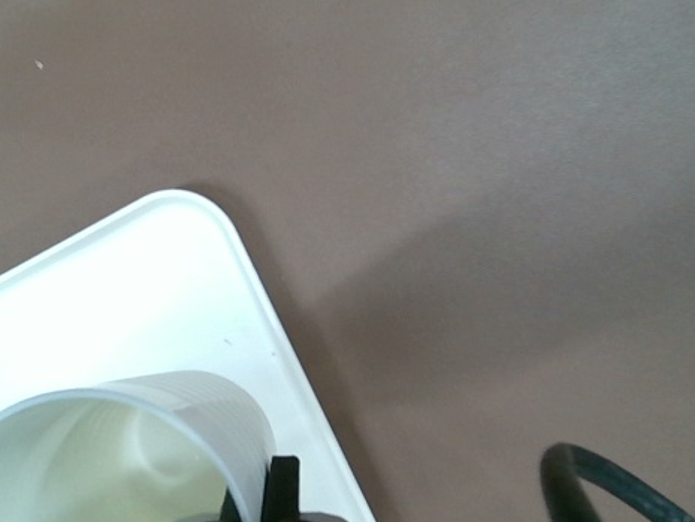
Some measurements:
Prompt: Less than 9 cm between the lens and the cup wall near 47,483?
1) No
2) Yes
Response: 1

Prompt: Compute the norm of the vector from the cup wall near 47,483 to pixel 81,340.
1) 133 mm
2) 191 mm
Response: 1

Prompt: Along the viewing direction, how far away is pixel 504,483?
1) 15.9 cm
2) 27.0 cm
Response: 2

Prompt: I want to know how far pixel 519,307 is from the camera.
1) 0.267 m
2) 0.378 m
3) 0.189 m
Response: 1

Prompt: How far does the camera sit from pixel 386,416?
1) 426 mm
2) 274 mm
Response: 2

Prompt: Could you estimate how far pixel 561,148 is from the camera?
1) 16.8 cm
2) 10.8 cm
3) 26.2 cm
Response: 3

